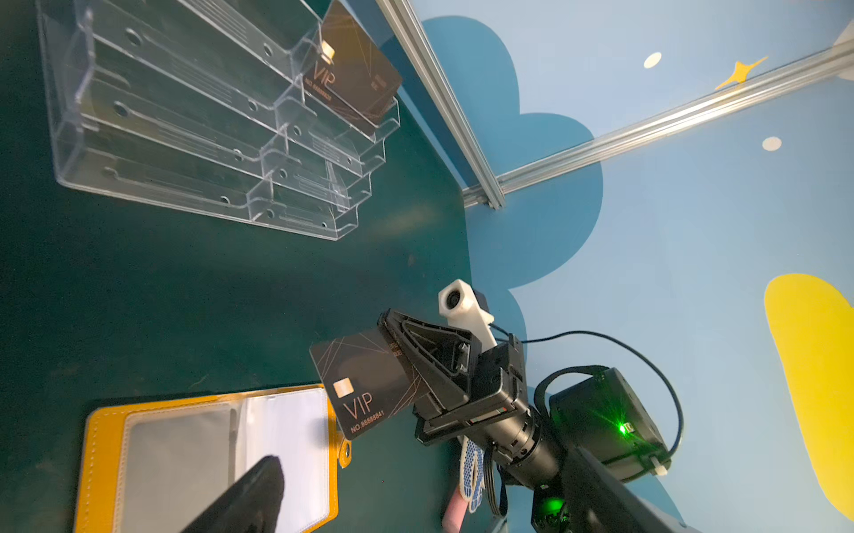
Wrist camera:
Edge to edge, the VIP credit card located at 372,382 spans 5.7 cm.
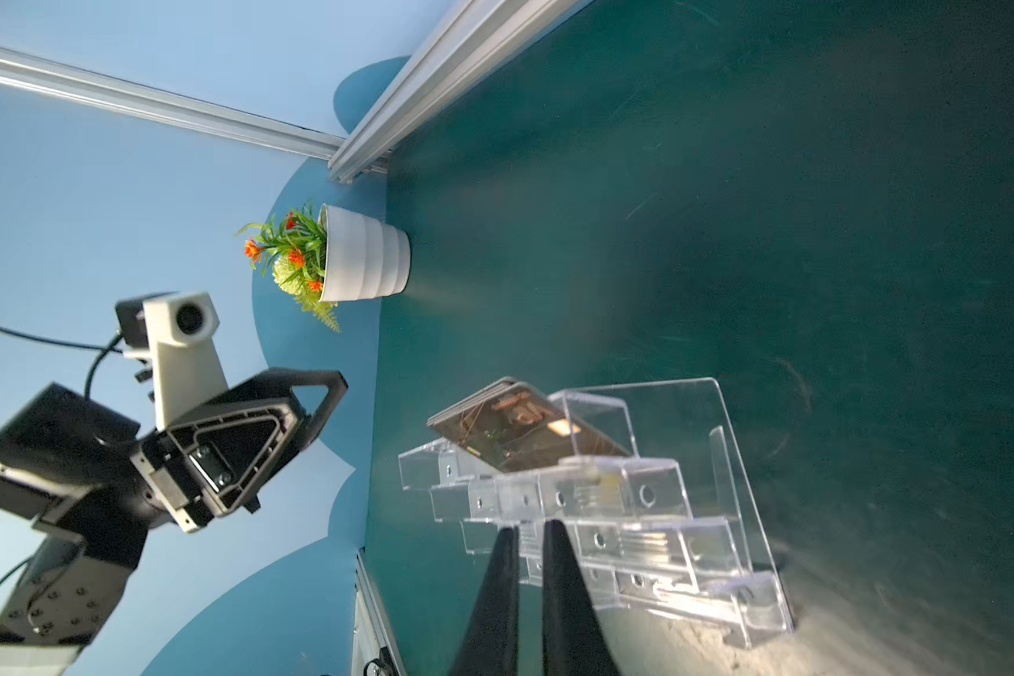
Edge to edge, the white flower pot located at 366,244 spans 11.6 cm.
